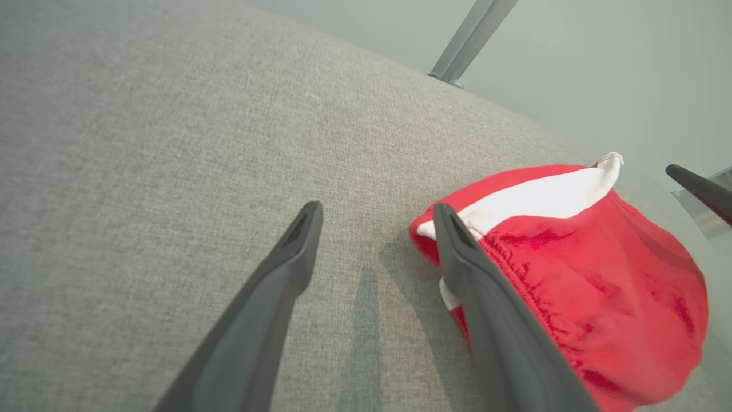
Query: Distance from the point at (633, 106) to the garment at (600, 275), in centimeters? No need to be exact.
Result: Best guess: 76 centimeters.
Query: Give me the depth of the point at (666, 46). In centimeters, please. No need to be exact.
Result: Its depth is about 55 centimeters.
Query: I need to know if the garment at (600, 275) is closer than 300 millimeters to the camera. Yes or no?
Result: Yes
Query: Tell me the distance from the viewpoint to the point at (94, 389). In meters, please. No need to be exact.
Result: I'd estimate 0.09 meters.
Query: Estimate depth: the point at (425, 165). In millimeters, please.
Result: It's 206 millimeters away.
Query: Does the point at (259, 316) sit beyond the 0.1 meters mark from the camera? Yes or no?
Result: No
